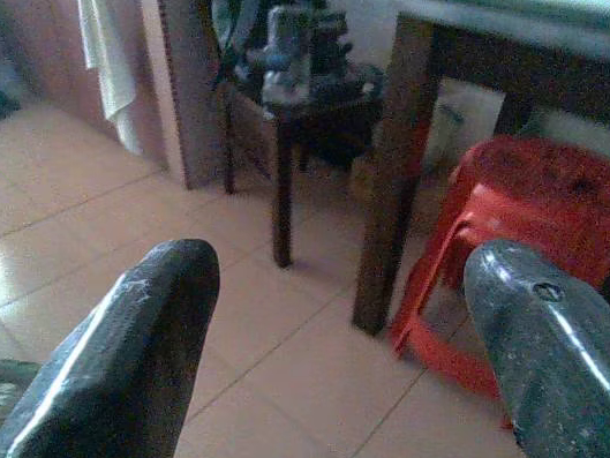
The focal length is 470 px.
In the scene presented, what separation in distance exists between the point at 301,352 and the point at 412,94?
0.558 metres

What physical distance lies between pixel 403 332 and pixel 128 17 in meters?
1.056

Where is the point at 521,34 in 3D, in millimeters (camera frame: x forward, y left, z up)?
(530, -244, 219)

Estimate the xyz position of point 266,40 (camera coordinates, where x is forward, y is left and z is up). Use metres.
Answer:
(1.084, 0.087, 0.427)

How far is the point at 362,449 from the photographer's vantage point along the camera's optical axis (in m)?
0.824

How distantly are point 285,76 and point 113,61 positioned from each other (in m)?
0.588

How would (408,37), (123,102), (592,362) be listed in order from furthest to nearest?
(123,102) → (408,37) → (592,362)

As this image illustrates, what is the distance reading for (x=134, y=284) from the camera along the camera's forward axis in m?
0.076

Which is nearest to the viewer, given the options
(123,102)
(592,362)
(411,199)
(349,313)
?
(592,362)

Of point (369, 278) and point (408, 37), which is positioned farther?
point (369, 278)

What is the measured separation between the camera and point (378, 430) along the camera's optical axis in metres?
0.848

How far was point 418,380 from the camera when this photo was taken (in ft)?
3.020

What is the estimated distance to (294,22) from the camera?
3.111ft

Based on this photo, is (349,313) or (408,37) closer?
(408,37)

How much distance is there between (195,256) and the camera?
3.61 inches

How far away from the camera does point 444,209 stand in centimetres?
80.3

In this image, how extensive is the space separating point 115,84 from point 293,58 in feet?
2.026

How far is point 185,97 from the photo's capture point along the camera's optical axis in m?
1.293

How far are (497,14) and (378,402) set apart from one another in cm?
67.8

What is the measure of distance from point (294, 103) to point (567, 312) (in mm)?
981

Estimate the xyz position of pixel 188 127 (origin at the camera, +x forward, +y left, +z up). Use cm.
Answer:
(134.0, 32.9, 28.5)

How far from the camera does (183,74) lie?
126.1 centimetres

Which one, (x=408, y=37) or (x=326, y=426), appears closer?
(x=408, y=37)
